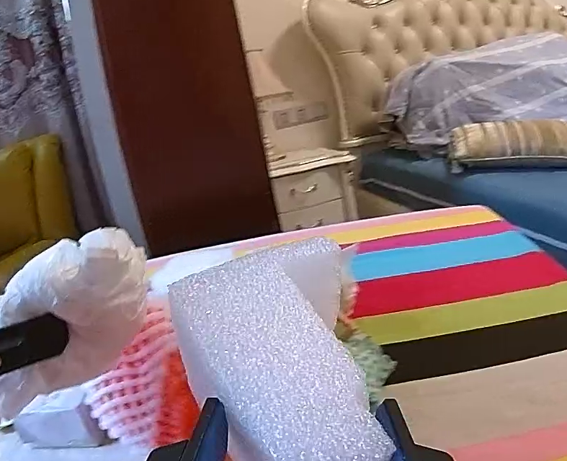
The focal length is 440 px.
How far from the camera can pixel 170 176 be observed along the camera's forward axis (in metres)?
0.85

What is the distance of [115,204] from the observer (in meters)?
1.66

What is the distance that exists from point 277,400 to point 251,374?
1.1 cm

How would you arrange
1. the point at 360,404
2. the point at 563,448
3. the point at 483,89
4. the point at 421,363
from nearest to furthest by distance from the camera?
the point at 360,404 < the point at 563,448 < the point at 421,363 < the point at 483,89

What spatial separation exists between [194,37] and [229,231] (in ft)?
1.29

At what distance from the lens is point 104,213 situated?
5.988 ft

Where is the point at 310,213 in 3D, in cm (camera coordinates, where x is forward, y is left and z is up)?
(178.7, -10.6, 6.9)

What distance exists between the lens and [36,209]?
154.5 cm

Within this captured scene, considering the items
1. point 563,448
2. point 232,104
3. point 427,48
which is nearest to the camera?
point 563,448

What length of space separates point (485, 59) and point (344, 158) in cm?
74.8

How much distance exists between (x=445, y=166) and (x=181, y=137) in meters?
0.97

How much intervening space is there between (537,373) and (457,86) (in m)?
1.62

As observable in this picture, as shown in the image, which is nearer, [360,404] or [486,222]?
[360,404]

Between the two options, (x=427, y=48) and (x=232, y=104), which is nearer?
(x=232, y=104)

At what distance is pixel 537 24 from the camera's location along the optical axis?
6.763 feet

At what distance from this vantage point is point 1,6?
1553mm

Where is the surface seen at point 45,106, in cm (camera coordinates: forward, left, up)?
(170.9, 103.3, 58.2)

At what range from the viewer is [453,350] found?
0.897ft

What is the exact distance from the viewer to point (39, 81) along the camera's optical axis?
1.67m

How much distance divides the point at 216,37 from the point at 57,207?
1.14 metres

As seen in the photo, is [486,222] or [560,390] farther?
[486,222]

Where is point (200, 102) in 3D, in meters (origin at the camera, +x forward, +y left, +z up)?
(0.824, 0.158, 0.249)

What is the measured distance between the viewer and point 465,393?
230 millimetres
